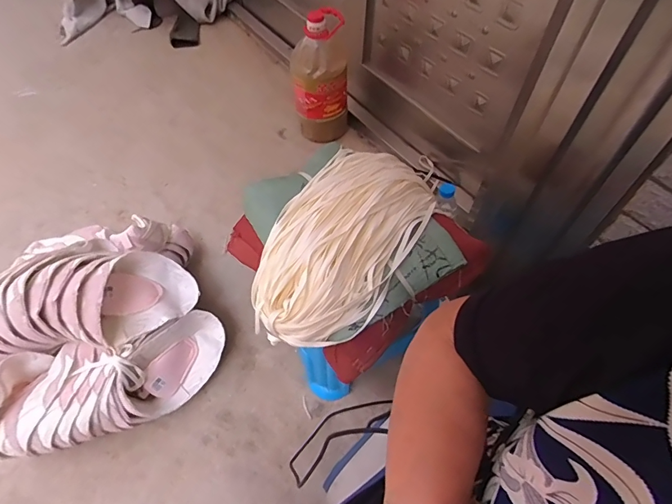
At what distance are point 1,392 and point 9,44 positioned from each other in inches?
62.26

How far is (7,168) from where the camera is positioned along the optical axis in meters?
1.26

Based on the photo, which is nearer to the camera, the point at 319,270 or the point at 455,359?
the point at 455,359

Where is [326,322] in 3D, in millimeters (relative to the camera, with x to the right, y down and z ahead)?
(-14, 101, 593)

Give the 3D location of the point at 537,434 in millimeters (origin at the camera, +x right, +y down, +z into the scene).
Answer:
(116, 105, 235)

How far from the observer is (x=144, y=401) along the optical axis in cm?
79.0

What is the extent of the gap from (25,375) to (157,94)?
1091 millimetres

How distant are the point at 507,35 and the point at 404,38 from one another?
33.2 cm

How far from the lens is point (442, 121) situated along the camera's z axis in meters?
1.11

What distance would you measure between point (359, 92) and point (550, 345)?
4.241ft

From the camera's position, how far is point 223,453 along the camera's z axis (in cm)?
77.7

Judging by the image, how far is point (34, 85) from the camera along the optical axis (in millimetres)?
1450

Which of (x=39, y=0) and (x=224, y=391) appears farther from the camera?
(x=39, y=0)

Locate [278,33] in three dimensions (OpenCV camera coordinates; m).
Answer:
(-0.229, -0.878, 1.651)

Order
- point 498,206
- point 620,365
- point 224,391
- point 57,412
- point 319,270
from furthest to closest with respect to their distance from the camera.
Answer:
1. point 498,206
2. point 224,391
3. point 57,412
4. point 319,270
5. point 620,365

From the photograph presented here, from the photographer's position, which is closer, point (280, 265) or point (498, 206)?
point (280, 265)

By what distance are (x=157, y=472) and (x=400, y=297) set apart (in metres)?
0.56

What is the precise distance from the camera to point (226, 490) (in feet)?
2.43

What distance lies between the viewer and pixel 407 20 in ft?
3.51

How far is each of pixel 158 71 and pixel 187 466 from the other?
140.7 cm

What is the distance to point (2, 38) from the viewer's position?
1707 mm

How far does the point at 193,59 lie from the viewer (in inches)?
62.93

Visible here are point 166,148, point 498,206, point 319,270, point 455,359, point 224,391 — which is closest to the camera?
point 455,359
